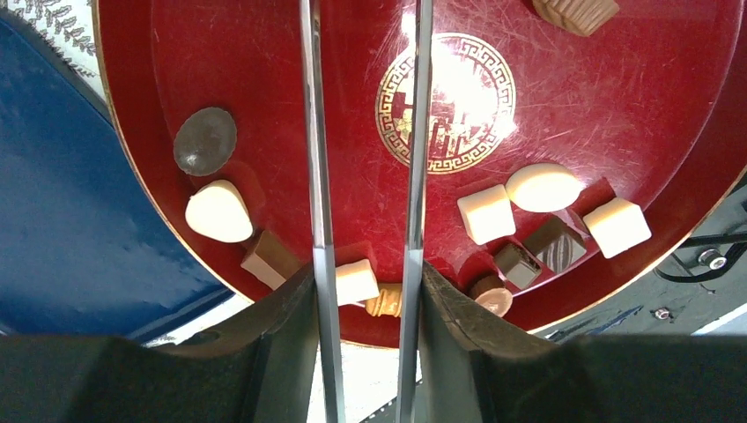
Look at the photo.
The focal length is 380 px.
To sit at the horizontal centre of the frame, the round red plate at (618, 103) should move left.
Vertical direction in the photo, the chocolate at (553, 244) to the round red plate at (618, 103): up.
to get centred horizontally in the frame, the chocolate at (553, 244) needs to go left.
